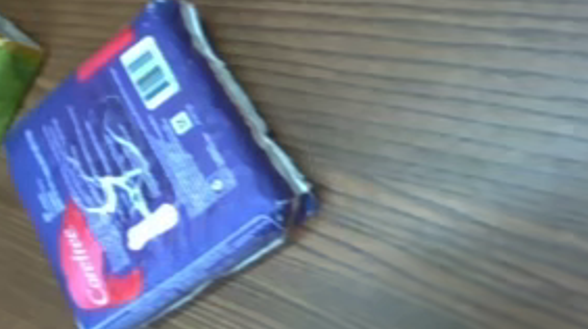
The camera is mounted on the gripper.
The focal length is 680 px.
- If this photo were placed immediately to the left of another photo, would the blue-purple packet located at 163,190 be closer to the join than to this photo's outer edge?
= no
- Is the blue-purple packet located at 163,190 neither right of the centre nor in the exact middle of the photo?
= yes
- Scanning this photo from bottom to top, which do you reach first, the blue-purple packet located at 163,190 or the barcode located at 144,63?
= the blue-purple packet
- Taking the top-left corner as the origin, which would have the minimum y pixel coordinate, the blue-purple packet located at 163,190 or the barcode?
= the barcode
